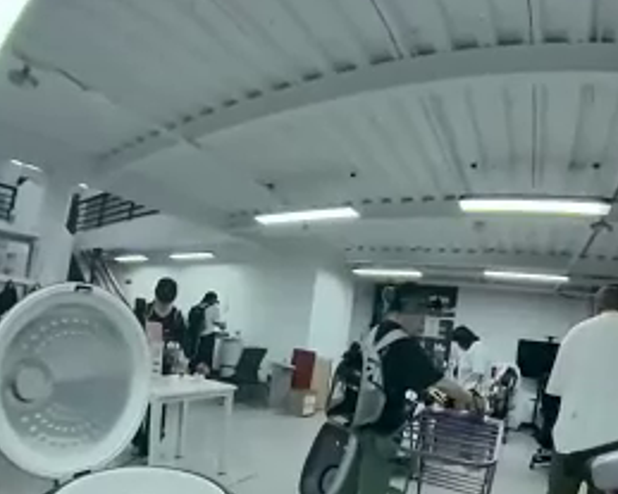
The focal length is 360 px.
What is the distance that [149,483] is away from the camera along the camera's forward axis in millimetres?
427

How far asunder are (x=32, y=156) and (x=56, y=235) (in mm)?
820

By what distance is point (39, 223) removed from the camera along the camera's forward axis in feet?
10.632

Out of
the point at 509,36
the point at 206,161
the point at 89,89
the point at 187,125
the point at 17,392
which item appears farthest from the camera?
the point at 206,161

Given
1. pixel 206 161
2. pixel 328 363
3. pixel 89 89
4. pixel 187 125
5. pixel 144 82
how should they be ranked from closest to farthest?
pixel 89 89 → pixel 144 82 → pixel 187 125 → pixel 206 161 → pixel 328 363

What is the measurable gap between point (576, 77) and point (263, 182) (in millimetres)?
3171

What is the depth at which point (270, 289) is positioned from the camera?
17.114 feet

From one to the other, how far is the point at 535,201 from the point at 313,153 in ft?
6.597

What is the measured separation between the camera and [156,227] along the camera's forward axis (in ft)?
16.764

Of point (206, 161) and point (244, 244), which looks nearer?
point (206, 161)

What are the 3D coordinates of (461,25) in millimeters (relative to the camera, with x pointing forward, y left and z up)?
(1821, -780, 1229)

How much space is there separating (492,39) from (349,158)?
180.9 cm

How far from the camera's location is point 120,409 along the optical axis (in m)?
0.498

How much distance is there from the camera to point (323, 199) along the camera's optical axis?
4537 millimetres

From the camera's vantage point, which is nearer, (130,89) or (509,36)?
(509,36)

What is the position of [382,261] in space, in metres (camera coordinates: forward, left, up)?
(5.349, -1.091, -0.192)

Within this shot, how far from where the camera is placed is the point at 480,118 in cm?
254.2

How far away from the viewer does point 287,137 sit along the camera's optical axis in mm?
3275

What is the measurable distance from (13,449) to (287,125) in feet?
9.950

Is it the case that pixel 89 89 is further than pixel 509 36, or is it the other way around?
pixel 89 89

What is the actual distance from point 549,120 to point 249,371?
4.488m

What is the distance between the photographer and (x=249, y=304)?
5235 millimetres

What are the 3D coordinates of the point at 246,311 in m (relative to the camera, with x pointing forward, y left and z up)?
(5.217, 0.915, -0.920)
